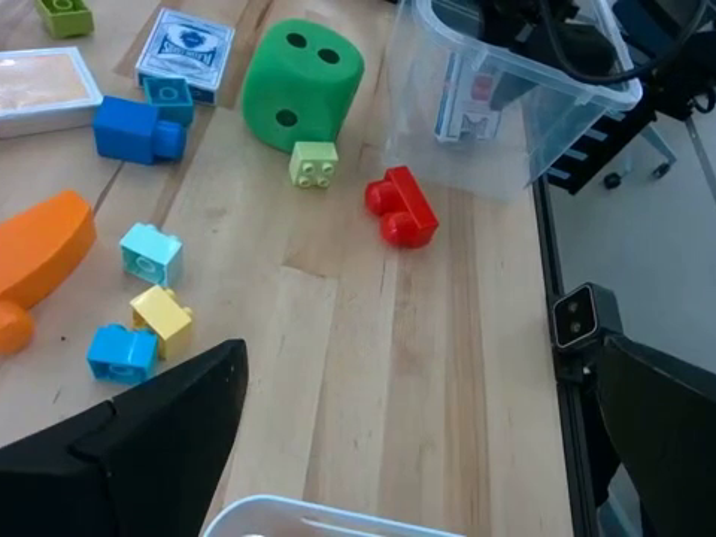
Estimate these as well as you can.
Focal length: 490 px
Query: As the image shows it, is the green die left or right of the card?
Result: right
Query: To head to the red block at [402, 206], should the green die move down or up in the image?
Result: down
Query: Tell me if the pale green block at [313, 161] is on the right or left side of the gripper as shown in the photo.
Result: left
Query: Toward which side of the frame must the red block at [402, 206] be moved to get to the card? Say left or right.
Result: left
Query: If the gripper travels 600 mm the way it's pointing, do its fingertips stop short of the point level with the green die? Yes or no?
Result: no
